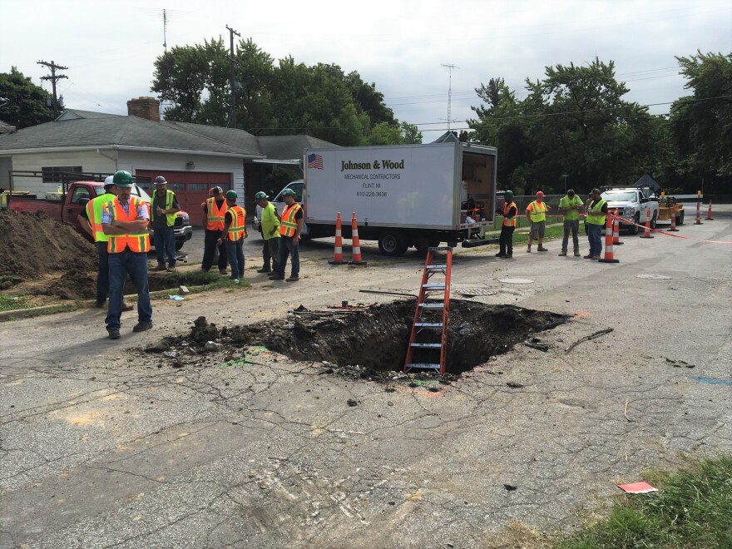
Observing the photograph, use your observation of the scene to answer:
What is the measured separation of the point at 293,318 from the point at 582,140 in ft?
144

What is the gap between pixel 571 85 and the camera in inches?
1868

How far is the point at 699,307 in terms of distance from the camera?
9.39 m

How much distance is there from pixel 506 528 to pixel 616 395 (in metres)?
2.57

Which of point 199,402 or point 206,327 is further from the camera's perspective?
point 206,327

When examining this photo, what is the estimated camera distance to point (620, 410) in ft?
16.6

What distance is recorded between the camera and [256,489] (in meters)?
3.71

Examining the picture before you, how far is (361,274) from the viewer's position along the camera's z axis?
43.3 ft

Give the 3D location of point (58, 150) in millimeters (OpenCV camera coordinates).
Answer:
(-11683, -4727, 23094)

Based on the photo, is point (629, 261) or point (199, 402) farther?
point (629, 261)

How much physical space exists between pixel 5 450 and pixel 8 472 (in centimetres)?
38

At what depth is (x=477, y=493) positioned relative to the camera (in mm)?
3686

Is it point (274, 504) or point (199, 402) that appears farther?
point (199, 402)

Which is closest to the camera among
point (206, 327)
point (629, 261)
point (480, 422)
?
point (480, 422)

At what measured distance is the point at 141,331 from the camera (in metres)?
7.68

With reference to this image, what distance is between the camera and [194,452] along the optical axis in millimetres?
4223

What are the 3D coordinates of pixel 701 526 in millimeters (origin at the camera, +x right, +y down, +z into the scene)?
(1743, 1311, 3154)

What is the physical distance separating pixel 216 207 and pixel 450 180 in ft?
19.8

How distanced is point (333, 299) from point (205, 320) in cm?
281

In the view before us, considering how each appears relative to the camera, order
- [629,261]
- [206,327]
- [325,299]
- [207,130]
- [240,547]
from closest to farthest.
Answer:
[240,547], [206,327], [325,299], [629,261], [207,130]

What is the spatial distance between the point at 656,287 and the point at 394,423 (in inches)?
327

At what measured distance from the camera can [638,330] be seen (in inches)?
306

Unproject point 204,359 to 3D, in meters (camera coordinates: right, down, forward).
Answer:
(-1.69, 0.89, 6.36)
